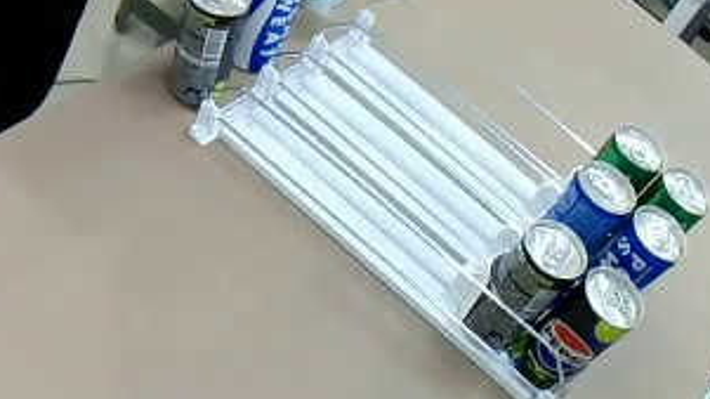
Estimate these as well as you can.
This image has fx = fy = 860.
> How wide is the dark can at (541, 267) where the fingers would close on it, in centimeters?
Approx. 4.9 centimeters.
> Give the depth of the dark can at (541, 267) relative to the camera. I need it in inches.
Approx. 23.6 inches.
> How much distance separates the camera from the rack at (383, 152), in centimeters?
Approx. 77.0 centimeters.
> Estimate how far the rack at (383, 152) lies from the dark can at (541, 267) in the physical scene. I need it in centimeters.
Approx. 23.1 centimeters.
